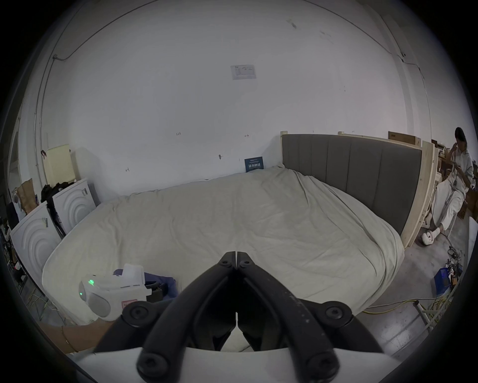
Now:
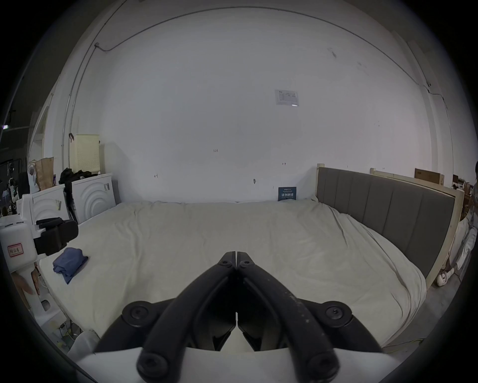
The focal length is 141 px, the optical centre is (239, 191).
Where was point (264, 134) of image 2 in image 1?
[223, 110]
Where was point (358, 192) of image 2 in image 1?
[318, 153]
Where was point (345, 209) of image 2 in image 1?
[308, 171]
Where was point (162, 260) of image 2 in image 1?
[139, 242]
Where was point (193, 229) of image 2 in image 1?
[164, 210]
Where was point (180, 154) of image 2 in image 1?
[146, 143]
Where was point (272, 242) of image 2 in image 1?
[234, 209]
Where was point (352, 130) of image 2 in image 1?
[315, 96]
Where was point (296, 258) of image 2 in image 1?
[256, 220]
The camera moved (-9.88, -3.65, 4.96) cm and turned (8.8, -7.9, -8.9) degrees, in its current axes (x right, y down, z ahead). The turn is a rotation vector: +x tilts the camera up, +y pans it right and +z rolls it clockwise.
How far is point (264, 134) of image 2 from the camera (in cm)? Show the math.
Match in image 1: (223, 110)
Lens distortion: too large to triangulate
Depth ≈ 116.5 cm
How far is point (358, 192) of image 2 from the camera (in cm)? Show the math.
Match in image 1: (318, 153)
Lens distortion: too large to triangulate
Depth ≈ 60.2 cm
